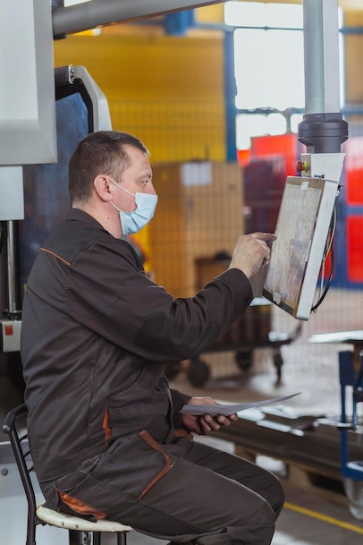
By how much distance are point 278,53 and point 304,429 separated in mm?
7116

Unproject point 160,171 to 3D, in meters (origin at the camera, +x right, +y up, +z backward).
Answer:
(-0.18, 0.86, -7.86)

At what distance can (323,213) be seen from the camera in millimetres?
2101

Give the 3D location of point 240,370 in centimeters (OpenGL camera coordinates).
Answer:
(52, -85, -811)

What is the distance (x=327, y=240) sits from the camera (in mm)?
2208

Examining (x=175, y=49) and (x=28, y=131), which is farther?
(x=175, y=49)

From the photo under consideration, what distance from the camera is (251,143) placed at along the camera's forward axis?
12.8 meters

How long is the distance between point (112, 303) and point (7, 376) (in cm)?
134

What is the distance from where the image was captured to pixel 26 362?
2.35 metres

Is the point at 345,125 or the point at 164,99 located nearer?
the point at 345,125

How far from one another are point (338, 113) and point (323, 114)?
4cm

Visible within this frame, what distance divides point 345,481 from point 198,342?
8.30 ft

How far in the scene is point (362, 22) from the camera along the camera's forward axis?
40.5 feet

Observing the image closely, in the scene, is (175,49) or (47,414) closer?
(47,414)

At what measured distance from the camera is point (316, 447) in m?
4.86

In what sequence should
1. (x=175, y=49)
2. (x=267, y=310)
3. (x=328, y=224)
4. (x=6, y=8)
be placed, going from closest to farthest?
(x=328, y=224), (x=6, y=8), (x=267, y=310), (x=175, y=49)

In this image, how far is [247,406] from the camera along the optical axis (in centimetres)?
245

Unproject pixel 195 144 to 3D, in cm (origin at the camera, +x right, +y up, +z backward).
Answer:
(14, 127, -924)

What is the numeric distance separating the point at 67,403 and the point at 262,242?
67cm

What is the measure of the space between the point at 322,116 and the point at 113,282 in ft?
2.14

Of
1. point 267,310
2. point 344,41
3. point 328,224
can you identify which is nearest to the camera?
point 328,224

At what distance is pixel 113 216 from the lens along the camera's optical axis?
8.01 ft

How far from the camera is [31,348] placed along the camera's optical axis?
91.6 inches
